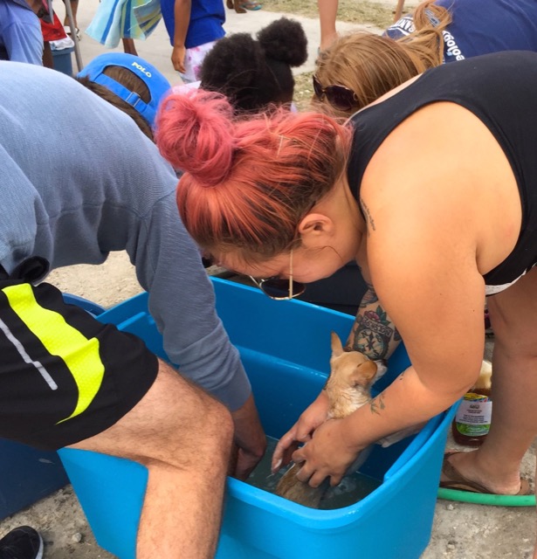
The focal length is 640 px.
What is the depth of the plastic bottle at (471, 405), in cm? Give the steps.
Edges: (490, 362), (462, 446)
Actual size ≈ 21.3 cm
Apparent size = sqrt((490 - 462)^2 + (446 - 362)^2) = 89 px
Distance = focal length * actual size / apparent size = 640 * 21.3 / 89 = 153.2 cm
